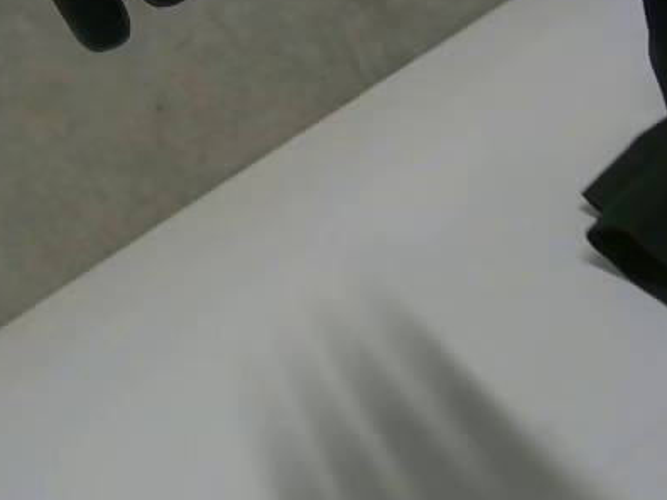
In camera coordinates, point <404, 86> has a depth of 67.1 centimeters.
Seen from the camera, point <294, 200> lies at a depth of 57.8 centimeters.
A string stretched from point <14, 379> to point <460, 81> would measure 46.9 centimeters.
